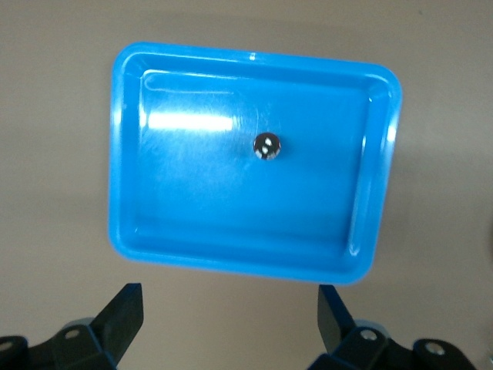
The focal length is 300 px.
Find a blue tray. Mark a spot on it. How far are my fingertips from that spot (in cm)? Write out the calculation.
Where the fingertips would meet: pixel (230, 301), depth ~ 16.4 cm
Blue tray: pixel (197, 200), depth ~ 39.5 cm
Forward = object depth - fingertip depth = 39.5 - 16.4 = 23.1 cm
Right of the fingertips ~ -5.7 cm
Down from the fingertips ~ -4.6 cm
Distance = sqrt(forward**2 + right**2 + down**2) = sqrt(23.1**2 + (-5.7)**2 + (-4.6)**2) = 24.2 cm
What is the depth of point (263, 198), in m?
0.391
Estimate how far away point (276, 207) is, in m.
0.393
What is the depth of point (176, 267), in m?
0.411
